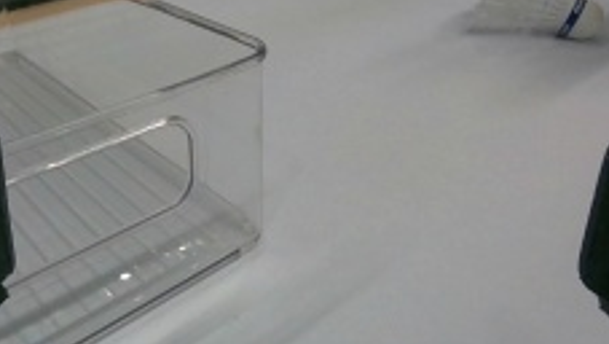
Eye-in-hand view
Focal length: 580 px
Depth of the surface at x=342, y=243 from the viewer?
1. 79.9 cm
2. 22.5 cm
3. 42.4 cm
2. 22.5 cm
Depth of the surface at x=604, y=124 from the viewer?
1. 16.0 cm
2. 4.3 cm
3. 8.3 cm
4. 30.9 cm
4. 30.9 cm
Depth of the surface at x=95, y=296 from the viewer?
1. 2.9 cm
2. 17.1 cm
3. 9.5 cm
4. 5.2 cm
2. 17.1 cm
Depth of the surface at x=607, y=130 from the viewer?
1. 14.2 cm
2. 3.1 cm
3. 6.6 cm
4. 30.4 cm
4. 30.4 cm
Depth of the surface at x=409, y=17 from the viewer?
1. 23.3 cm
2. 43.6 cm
2. 43.6 cm
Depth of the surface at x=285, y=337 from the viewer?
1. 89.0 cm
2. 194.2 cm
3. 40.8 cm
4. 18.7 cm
4. 18.7 cm
